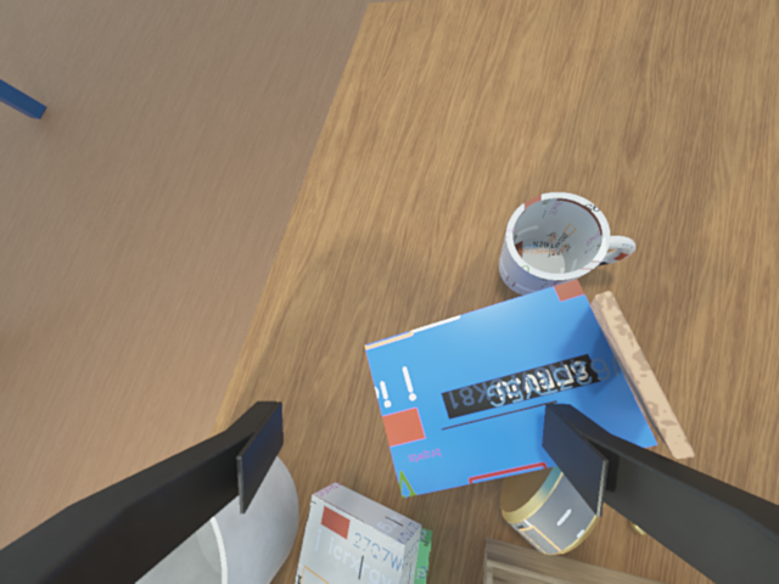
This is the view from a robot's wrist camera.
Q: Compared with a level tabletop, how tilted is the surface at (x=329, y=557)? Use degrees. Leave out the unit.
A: 13
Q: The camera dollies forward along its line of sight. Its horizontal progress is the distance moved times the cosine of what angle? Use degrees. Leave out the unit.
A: 71
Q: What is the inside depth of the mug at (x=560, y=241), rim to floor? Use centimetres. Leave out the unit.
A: 7.9
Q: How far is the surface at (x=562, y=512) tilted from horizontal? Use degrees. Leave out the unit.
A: 4
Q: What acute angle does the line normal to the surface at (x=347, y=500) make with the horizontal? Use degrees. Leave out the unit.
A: 0
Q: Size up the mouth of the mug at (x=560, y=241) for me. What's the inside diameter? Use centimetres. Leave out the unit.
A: 6.3
